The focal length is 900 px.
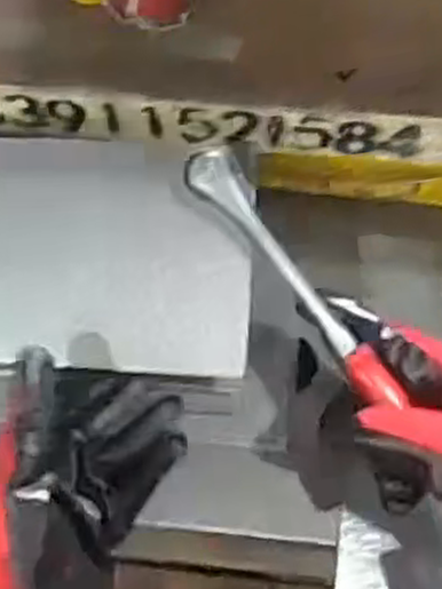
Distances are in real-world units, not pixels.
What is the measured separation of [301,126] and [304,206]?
0.134 m

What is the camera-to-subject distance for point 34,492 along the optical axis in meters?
0.400

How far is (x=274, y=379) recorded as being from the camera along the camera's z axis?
0.559 metres

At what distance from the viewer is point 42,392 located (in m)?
0.414

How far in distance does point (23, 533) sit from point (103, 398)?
3.78 inches

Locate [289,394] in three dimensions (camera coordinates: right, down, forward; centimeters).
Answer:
(4.2, 6.2, 55.8)

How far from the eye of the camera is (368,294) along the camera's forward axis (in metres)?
0.585

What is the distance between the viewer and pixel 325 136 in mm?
517

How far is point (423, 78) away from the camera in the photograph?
508mm

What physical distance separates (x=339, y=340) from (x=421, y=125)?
0.149 m

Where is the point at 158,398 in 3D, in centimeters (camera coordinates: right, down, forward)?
(-3.3, 5.5, 47.8)

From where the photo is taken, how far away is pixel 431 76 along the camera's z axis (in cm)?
50.6

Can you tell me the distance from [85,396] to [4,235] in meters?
0.122

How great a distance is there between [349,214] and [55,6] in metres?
0.242

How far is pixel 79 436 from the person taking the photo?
465 mm

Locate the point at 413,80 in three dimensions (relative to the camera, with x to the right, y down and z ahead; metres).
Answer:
(0.110, -0.122, 0.511)

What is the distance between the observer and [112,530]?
459 millimetres
